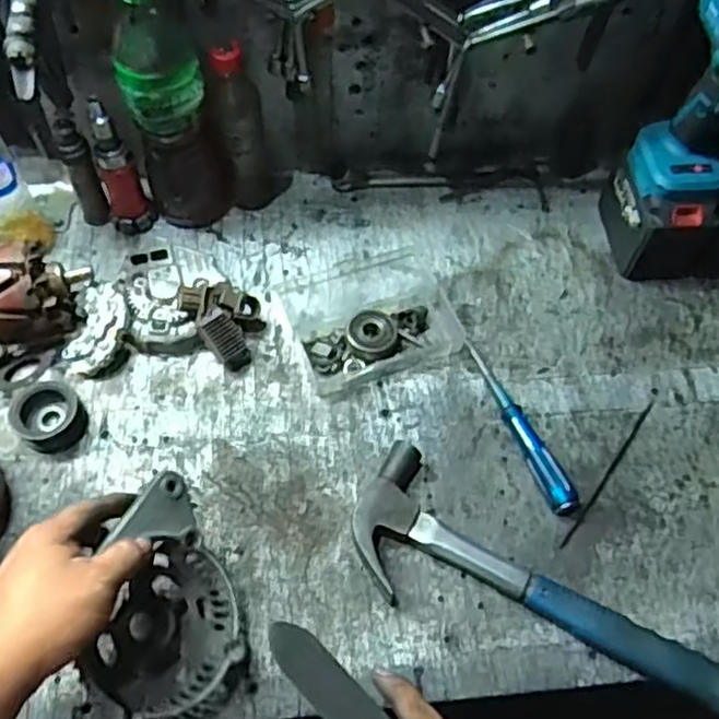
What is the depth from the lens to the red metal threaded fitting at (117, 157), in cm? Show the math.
Edges: (88, 98), (142, 233)
Real span across the line of sight ≈ 15.0 cm
Span in the image = √((142 − 88)² + (233 − 98)²) = 145 px
Focal length ≈ 720 px
Depth = focal length × real span ÷ span in the image = 720 × 15.0 ÷ 145 = 74.5 cm
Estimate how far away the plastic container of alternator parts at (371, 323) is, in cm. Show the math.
Edges: (296, 342), (444, 290)
Real span across the line of sight ≈ 16.0 cm
Span in the image = √((444 − 296)² + (342 − 290)²) = 157 px
Depth = focal length × real span ÷ span in the image = 720 × 16.0 ÷ 157 = 73.4 cm
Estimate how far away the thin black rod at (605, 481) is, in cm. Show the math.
Edges: (654, 399), (561, 549)
Real span across the line of sight ≈ 16.4 cm
Span in the image = √((654 − 561)² + (549 − 399)²) = 176 px
Depth = focal length × real span ÷ span in the image = 720 × 16.4 ÷ 176 = 67.1 cm
